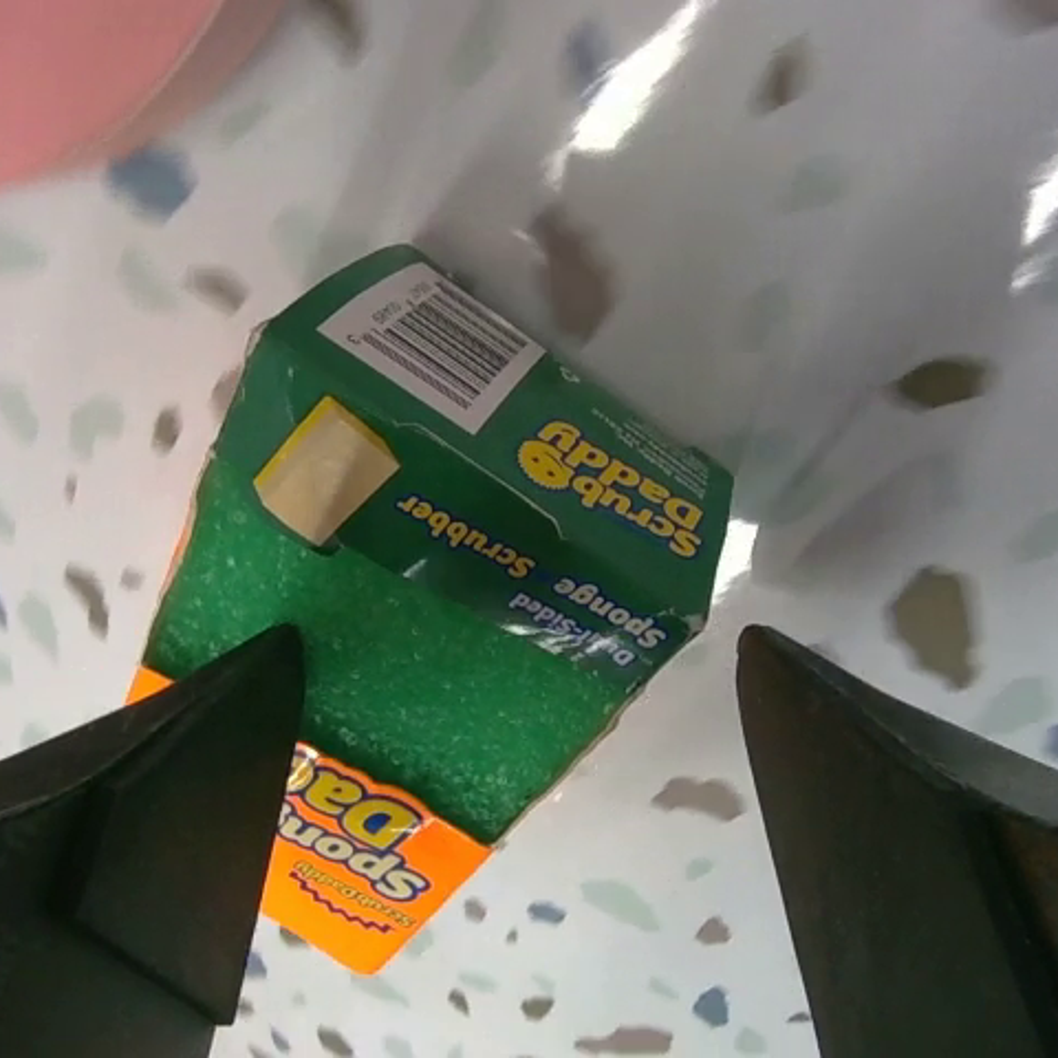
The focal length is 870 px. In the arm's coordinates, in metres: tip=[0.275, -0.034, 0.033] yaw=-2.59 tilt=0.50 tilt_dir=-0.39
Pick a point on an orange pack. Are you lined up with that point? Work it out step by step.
Orange pack: at (364, 865)
Where the gripper would land: (518, 646)
Error right in the image: about -0.023 m
Error up in the image: about -0.040 m
Image right, in the arm's axes = (cos(yaw), sin(yaw)) = (cos(-2.59), sin(-2.59)) = (-0.852, -0.524)
Image up, in the arm's axes = (-sin(yaw), cos(yaw)) = (0.524, -0.852)
Move = error right * image right + error up * image up = -0.023 * (-0.852, -0.524) + (-0.040) * (0.524, -0.852) = (-0.001, 0.046) m
Target = tip + move = (0.275, -0.034) + (-0.001, 0.046) = (0.274, 0.012) m
Length of the move = sqrt((-0.001)^2 + 0.046^2) = 0.046 m
Lined up (within 0.02 m)? 0.046 >= 0.02, so no
